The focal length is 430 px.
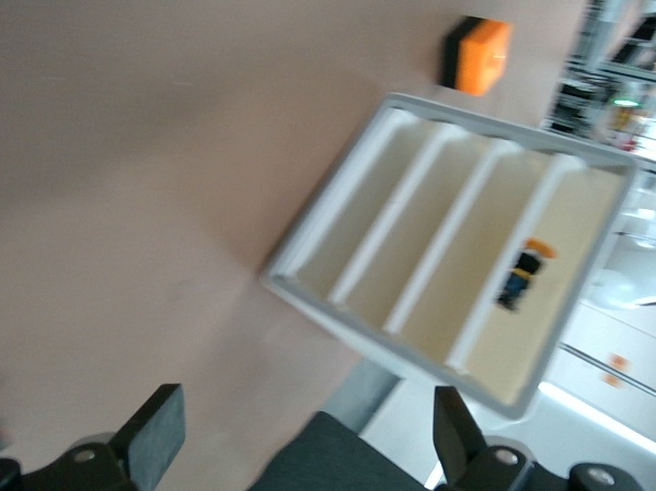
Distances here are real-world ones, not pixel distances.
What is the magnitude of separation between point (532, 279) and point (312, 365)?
41.2 cm

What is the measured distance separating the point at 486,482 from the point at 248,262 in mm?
385

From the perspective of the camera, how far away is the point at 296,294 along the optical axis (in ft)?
1.497

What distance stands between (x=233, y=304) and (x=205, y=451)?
232 mm

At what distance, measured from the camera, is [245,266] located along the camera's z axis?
1.499ft

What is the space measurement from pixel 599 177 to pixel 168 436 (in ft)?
1.525

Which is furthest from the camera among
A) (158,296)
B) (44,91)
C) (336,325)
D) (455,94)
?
(455,94)

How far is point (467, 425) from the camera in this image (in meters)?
0.121

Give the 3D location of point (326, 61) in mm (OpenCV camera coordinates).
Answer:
(-1, -181, 419)

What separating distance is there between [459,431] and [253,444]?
627mm

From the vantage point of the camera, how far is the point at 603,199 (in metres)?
0.443

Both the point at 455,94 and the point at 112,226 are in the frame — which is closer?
the point at 112,226

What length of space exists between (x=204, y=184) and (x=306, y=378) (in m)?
0.461

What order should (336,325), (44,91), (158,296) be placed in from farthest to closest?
1. (336,325)
2. (158,296)
3. (44,91)

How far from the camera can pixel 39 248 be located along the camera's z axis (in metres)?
0.276

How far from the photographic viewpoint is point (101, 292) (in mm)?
327

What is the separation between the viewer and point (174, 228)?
1.172 feet

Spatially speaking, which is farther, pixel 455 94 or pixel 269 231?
pixel 455 94

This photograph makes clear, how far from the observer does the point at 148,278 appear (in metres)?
0.358

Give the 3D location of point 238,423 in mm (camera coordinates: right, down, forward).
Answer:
(-127, 252, 596)

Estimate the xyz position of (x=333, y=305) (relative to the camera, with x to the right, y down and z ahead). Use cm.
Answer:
(0.6, 6.3, 44.3)

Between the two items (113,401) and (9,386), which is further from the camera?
(113,401)

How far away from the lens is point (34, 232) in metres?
0.269
